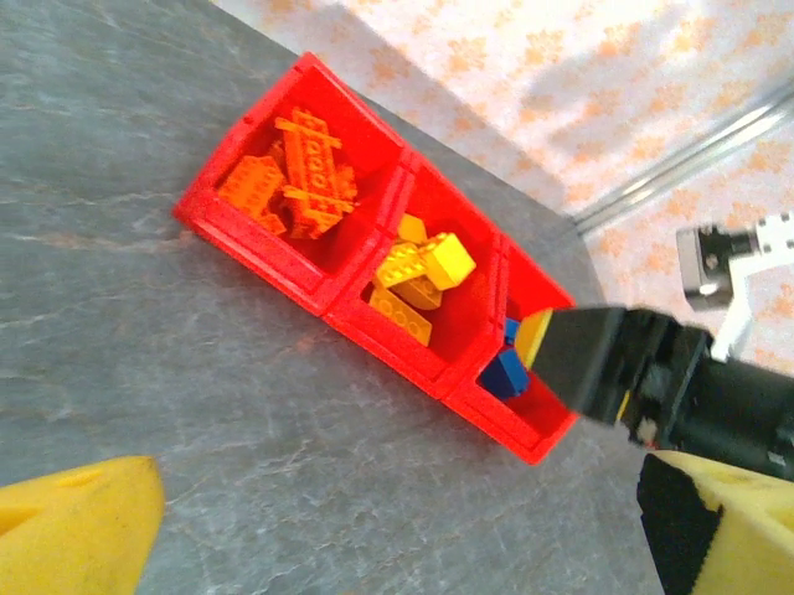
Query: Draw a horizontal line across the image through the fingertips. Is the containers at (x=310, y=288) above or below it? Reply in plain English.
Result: The containers at (x=310, y=288) appears above the fingertips in the image.
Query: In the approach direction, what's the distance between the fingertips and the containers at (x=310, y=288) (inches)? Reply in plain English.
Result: Roughly 9.5 inches ahead of the tips.
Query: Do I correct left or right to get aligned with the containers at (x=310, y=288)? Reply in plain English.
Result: Going by the photo, left.
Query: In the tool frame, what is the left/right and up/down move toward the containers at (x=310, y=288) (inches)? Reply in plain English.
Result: Move 2.4 inches left and 2.8 inches down.
